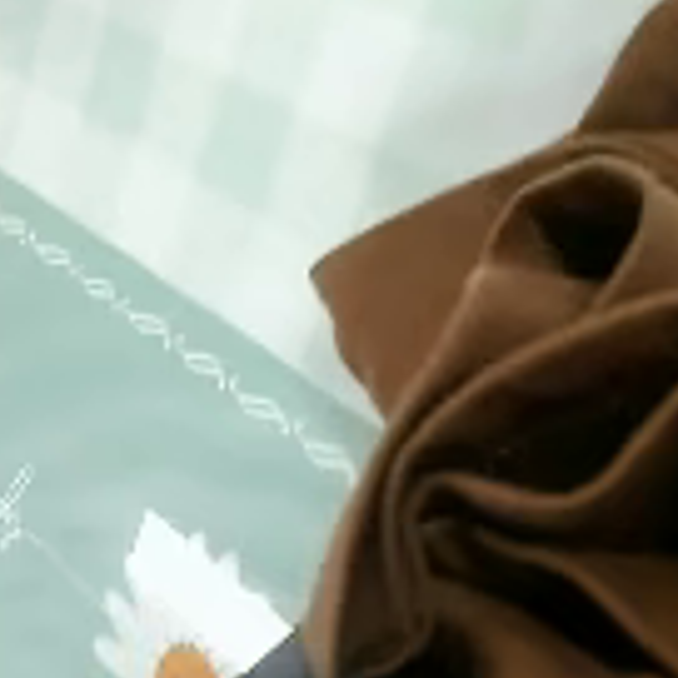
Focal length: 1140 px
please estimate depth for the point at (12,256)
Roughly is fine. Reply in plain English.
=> In camera coordinates, the point at (12,256) has a depth of 53 cm.
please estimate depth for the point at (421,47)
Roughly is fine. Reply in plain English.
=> In camera coordinates, the point at (421,47) has a depth of 37 cm.
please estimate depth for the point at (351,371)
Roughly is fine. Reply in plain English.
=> In camera coordinates, the point at (351,371) has a depth of 38 cm.
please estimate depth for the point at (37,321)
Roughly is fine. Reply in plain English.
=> In camera coordinates, the point at (37,321) has a depth of 52 cm.
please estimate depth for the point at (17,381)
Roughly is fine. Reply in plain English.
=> In camera coordinates, the point at (17,381) has a depth of 53 cm.
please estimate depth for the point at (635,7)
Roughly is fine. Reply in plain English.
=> In camera coordinates, the point at (635,7) has a depth of 32 cm.
